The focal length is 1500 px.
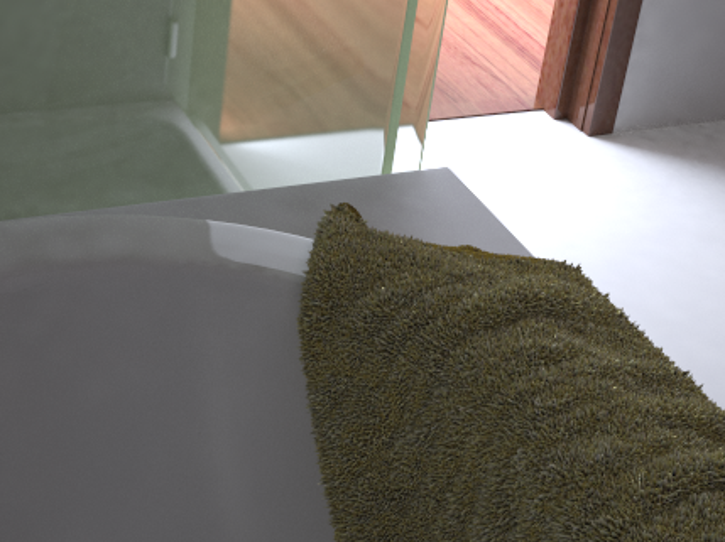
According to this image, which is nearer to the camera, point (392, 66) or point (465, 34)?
point (392, 66)

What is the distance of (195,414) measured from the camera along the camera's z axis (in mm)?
1506

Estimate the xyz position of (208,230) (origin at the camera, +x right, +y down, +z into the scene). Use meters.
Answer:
(-0.15, -0.04, 1.50)

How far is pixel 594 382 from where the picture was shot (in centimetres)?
132

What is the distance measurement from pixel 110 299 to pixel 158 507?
22cm

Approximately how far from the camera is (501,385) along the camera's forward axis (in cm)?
131

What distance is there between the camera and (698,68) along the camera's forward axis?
2906 mm

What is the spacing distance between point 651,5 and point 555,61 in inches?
9.0

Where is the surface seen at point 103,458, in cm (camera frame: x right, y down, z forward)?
(-25, 18, 150)

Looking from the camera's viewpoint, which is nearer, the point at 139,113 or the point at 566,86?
the point at 139,113

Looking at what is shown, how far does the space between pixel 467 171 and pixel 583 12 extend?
402mm

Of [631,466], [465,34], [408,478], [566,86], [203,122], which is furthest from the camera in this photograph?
[465,34]

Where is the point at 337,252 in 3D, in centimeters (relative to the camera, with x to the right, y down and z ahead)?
(-2, -2, 144)

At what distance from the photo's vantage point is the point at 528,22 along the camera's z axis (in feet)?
10.9

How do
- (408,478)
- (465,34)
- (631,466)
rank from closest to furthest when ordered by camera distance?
1. (631,466)
2. (408,478)
3. (465,34)

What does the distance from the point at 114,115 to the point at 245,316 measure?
25 centimetres

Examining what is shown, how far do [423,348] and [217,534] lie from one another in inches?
12.8

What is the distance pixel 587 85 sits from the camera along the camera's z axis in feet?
9.34

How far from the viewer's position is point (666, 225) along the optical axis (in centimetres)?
262

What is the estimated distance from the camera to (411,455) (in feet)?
4.47

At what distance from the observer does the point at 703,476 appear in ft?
3.98

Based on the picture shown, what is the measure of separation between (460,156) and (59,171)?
1.29m

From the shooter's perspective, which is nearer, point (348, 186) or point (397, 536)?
point (397, 536)
